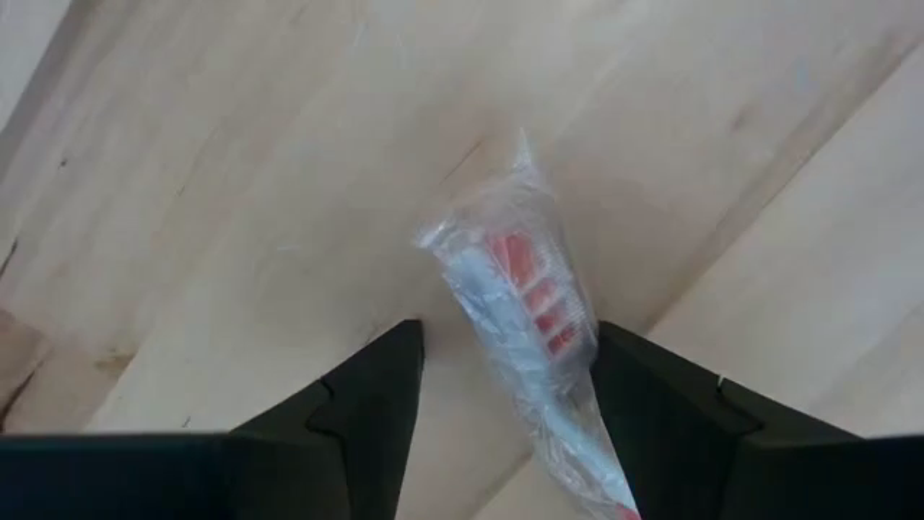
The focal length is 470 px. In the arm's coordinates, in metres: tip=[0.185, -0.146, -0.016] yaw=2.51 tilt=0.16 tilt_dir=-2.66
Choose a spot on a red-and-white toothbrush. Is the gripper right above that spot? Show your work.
Red-and-white toothbrush: pixel (521, 325)
Going straight down, the gripper lands at: (509, 345)
Offset right in the image: about 0.001 m
Offset up in the image: about 0.009 m
Image right, in the arm's axes = (cos(yaw), sin(yaw)) = (cos(2.51), sin(2.51)) = (-0.807, 0.590)
Image up, in the arm's axes = (-sin(yaw), cos(yaw)) = (-0.590, -0.807)
Move = offset right * image right + offset up * image up = 0.001 * (-0.807, 0.590) + 0.009 * (-0.590, -0.807) = (-0.006, -0.007) m
Goal = tip + move = (0.185, -0.146) + (-0.006, -0.007) = (0.179, -0.153) m
Length of the move = sqrt((-0.006)^2 + (-0.007)^2) = 0.009 m
Lined up (within 0.02 m)? 0.009 < 0.02, so yes
